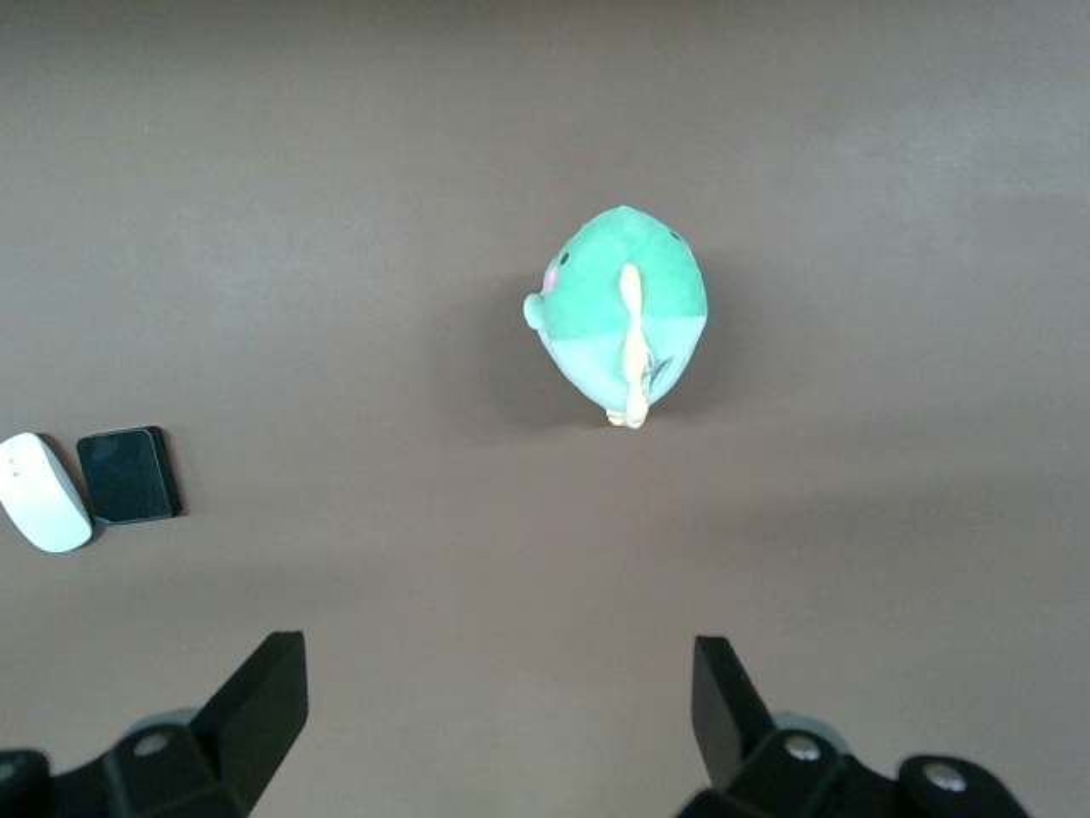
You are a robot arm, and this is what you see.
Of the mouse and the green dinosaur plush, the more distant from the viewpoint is the mouse.
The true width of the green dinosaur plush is 10.8 cm.
